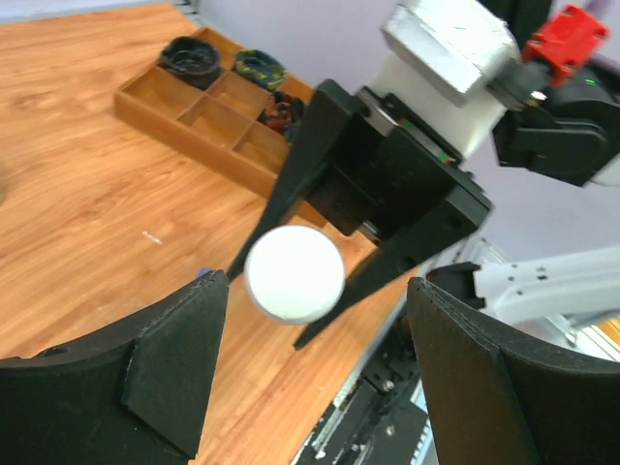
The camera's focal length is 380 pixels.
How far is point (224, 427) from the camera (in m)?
0.385
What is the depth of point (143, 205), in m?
0.485
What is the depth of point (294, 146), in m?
0.193
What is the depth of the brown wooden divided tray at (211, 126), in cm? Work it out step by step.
Actual size ≈ 22.6 cm
Opposite edges: (150, 65), (284, 139)
Size in the image = √((284 − 150)² + (139 − 65)²) = 153 px
Depth = focal length × actual size / size in the image = 380 × 22.6 / 153 = 56.1 cm
